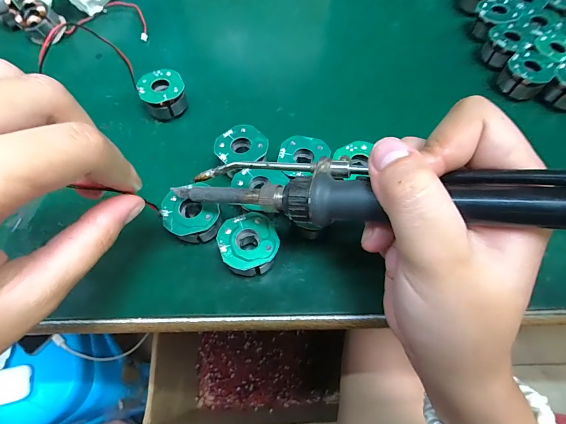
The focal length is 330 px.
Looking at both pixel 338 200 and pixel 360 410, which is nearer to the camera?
pixel 338 200

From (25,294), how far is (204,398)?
0.843 meters

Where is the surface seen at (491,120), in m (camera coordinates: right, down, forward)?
(0.071, -0.031, 0.112)

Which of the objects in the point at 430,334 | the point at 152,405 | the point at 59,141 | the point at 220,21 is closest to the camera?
the point at 59,141

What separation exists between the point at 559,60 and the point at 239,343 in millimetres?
763

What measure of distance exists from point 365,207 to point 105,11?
319 millimetres

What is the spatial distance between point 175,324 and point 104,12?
0.294 meters

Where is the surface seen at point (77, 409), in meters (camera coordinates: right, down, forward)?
(-0.290, 0.279, 0.459)

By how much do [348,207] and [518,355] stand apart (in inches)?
51.73

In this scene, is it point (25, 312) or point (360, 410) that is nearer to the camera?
point (25, 312)

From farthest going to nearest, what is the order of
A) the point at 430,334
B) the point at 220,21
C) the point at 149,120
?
1. the point at 220,21
2. the point at 149,120
3. the point at 430,334

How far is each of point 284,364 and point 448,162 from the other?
2.634 ft

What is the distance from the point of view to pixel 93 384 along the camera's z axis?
481mm

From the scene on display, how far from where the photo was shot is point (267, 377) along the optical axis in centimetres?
78.2

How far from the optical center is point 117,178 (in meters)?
0.120

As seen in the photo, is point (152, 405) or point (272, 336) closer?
point (152, 405)

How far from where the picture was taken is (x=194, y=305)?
0.580 feet

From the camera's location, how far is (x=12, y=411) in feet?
1.420

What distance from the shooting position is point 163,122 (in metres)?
0.239

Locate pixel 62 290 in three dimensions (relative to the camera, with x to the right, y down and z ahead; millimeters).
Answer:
(-75, 27, 111)

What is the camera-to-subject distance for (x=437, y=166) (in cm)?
11.8

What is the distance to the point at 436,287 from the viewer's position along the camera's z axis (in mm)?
109

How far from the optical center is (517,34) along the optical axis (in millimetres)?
252
